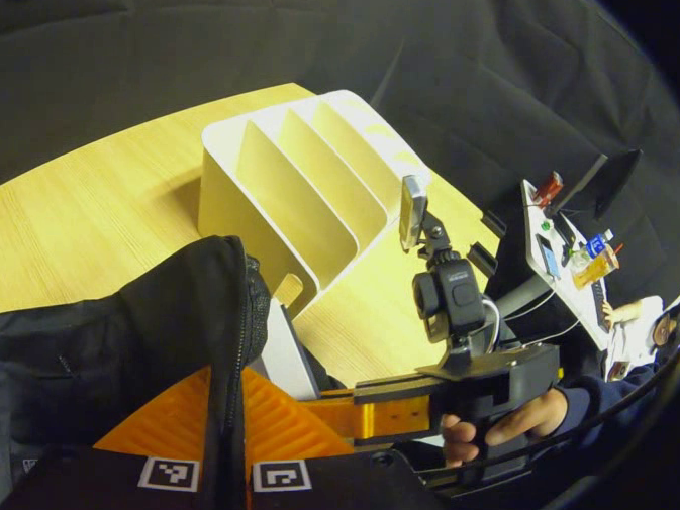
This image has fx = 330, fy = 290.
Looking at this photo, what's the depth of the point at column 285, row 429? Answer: In camera coordinates, the point at column 285, row 429 has a depth of 8.9 cm.
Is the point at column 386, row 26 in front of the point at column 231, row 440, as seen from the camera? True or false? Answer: False
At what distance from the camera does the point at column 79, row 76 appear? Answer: The camera sees the point at column 79, row 76 at a depth of 30.2 cm.
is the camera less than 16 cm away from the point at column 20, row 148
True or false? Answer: False
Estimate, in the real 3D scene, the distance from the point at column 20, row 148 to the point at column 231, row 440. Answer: Straight-line distance, the point at column 20, row 148 to the point at column 231, row 440: 60.8 cm.
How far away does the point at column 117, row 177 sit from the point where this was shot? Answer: The camera sees the point at column 117, row 177 at a depth of 45.8 cm.
